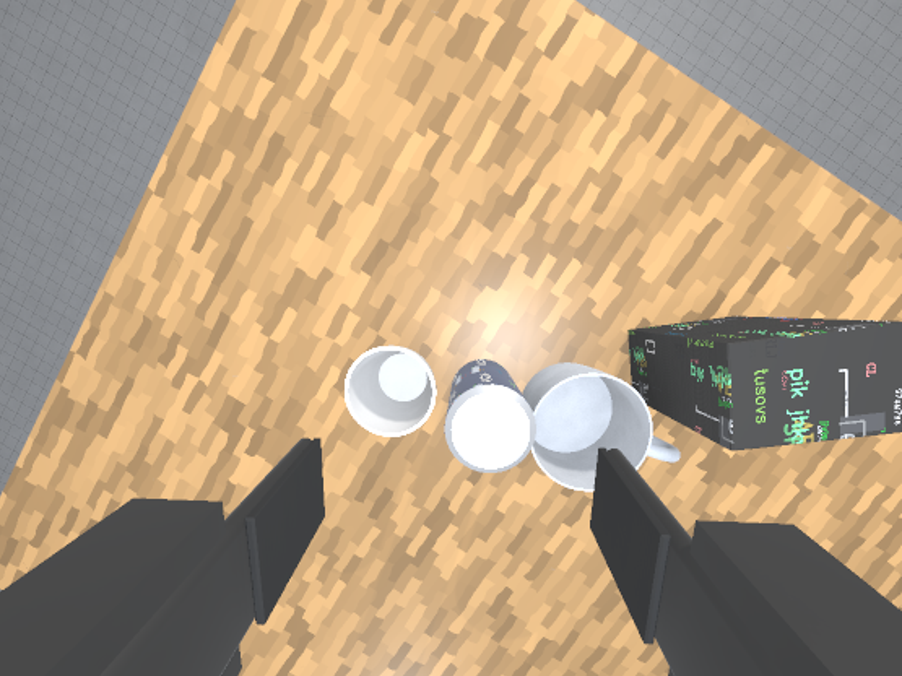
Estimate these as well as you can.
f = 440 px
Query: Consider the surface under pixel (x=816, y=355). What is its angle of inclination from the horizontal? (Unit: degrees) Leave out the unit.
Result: 0
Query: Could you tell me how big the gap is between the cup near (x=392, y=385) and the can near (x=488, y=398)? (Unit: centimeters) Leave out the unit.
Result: 1.0
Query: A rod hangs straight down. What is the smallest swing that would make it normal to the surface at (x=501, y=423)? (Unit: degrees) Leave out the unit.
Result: 0
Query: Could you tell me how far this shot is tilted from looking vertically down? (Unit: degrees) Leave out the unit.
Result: 4
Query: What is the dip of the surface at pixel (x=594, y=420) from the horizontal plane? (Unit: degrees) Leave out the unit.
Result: 0
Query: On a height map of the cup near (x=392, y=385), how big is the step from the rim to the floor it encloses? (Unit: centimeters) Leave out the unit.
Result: 6.6
